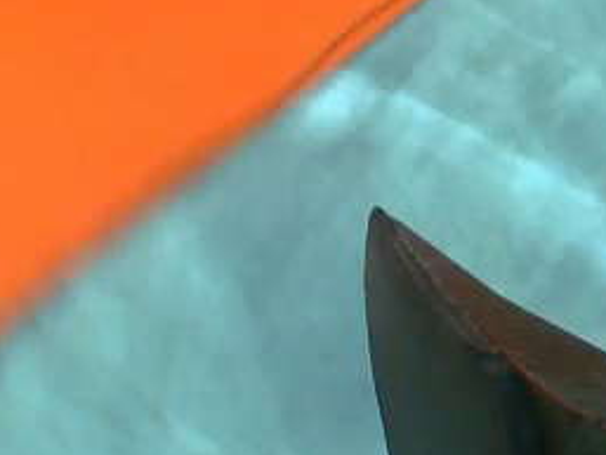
If you stretched a string from pixel (390, 406) straight to pixel (163, 239), how long would it be?
Answer:
about 117mm
what is distance of pixel (390, 406) to the camera
Answer:
about 135mm
For this image, determine the depth of pixel (206, 175).
Answer:
about 237mm
How far off is pixel (538, 88) from whoever took this picture?
Answer:
about 248mm
